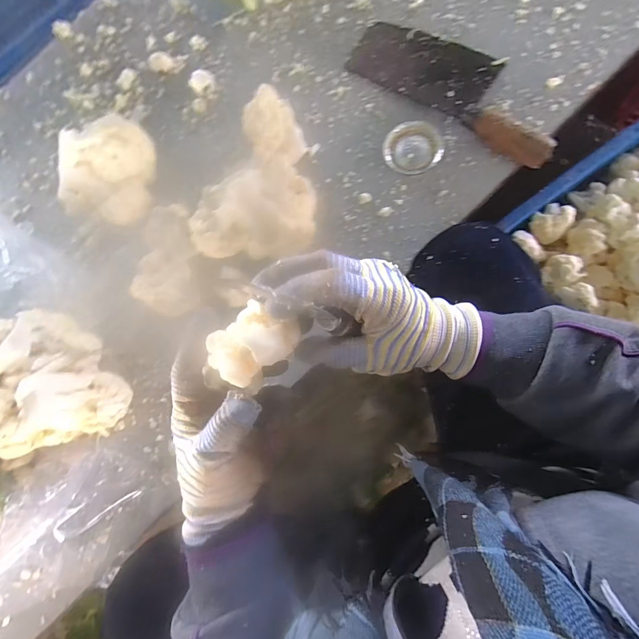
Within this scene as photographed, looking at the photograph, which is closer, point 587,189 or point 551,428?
point 551,428

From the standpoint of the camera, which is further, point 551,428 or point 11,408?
point 11,408

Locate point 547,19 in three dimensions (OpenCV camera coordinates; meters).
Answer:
(0.265, -0.345, 0.417)

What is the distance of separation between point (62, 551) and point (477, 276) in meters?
0.53

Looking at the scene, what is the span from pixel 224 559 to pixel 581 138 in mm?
924

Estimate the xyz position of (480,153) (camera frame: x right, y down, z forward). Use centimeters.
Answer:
(18.3, -18.6, 40.3)

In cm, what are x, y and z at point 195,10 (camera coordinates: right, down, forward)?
(-15.8, -39.9, 49.8)

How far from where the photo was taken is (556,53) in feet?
1.33

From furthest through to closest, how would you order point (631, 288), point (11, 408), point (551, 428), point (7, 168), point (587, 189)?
point (7, 168), point (587, 189), point (631, 288), point (11, 408), point (551, 428)

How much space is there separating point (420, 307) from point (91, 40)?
1.979 feet

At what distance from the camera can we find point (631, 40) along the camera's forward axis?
1.277ft

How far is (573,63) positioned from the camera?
0.40 m

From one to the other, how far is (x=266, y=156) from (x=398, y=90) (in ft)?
0.59

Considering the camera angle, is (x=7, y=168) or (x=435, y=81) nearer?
(x=435, y=81)

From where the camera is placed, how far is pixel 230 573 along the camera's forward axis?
0.25 m

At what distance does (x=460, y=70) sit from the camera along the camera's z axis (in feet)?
1.36

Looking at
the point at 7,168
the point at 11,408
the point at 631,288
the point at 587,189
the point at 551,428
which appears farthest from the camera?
the point at 7,168

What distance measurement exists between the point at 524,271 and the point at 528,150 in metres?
0.13

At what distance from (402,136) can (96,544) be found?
0.57 m

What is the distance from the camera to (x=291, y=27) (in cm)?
47.6

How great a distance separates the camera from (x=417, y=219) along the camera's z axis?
0.40 meters

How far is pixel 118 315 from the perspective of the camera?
0.44 metres

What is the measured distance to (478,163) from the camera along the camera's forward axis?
1.316 ft
